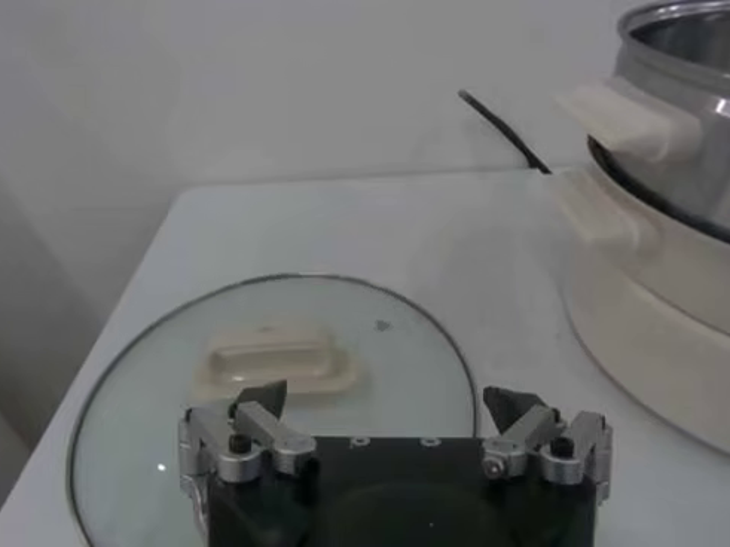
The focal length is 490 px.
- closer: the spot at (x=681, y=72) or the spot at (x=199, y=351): the spot at (x=681, y=72)
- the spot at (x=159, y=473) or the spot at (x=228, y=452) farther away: the spot at (x=159, y=473)
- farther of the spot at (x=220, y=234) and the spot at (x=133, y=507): the spot at (x=220, y=234)
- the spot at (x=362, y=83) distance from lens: 55.4cm
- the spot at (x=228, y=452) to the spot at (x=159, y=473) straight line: 20.2cm
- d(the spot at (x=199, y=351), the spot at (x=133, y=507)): 12.6cm
